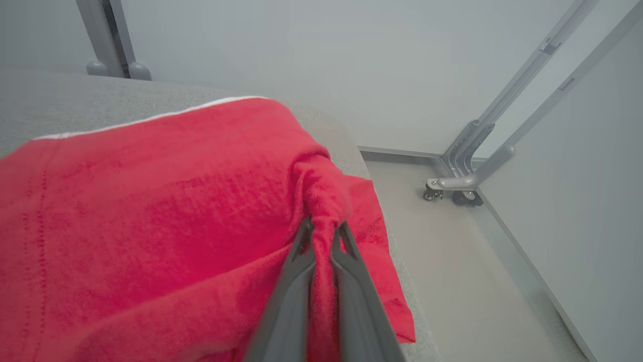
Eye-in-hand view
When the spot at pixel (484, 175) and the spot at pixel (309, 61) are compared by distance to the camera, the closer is the spot at pixel (309, 61).
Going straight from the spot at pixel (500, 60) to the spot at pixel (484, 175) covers 32 cm.
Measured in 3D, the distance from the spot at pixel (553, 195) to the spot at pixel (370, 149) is 50 cm.
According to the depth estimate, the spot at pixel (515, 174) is 68 cm from the camera.
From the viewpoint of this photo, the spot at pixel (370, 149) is 83 cm away.
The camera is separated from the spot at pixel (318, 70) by 59 cm.
